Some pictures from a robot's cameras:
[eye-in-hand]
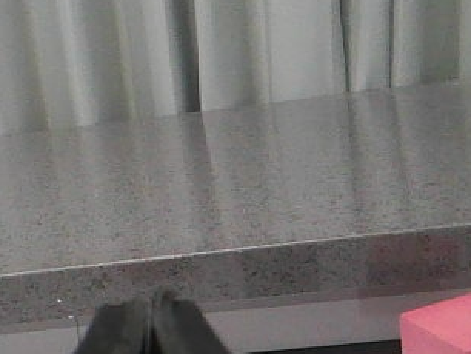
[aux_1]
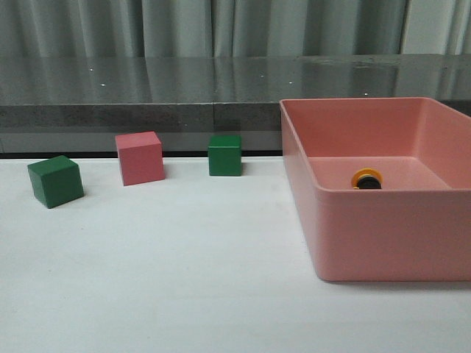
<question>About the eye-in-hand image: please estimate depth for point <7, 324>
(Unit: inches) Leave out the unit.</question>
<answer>21.2</answer>
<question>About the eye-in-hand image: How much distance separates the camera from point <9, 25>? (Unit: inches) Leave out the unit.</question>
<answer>41.8</answer>
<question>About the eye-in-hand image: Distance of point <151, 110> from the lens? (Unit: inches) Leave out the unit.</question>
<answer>43.8</answer>
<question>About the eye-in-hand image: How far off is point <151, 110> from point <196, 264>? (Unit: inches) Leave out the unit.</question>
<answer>23.9</answer>
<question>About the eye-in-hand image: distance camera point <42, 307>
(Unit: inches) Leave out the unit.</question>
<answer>21.1</answer>
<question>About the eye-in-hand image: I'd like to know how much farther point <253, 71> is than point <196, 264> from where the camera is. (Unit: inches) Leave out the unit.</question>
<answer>23.0</answer>
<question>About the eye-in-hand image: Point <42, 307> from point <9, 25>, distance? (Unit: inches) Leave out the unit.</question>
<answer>25.1</answer>
